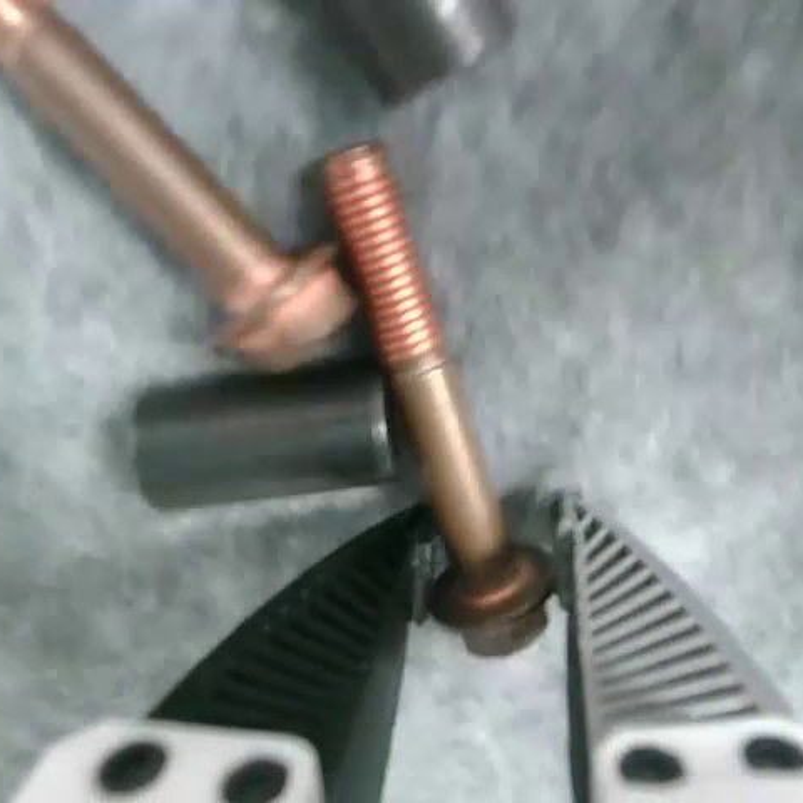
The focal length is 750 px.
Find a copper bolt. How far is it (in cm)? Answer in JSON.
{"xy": [491, 594], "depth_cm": 10.8}
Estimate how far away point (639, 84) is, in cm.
9.4
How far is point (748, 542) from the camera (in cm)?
13.1
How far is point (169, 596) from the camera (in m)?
0.129
